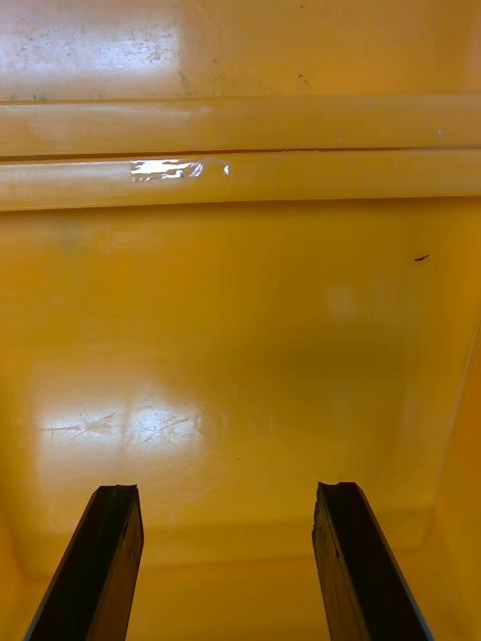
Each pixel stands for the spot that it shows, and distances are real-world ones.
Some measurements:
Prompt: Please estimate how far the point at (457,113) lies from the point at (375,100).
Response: 2.7 cm

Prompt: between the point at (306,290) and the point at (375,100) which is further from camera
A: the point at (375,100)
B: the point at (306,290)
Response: B: the point at (306,290)

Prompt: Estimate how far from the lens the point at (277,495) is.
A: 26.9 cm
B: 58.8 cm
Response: A: 26.9 cm

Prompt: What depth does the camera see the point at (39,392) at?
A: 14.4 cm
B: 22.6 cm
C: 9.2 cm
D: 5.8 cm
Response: B: 22.6 cm

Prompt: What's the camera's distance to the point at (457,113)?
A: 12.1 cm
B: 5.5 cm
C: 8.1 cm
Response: A: 12.1 cm

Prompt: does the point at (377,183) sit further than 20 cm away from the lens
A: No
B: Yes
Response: A: No

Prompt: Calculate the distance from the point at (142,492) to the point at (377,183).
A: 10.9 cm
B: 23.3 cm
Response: B: 23.3 cm

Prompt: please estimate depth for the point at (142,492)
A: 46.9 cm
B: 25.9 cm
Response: B: 25.9 cm

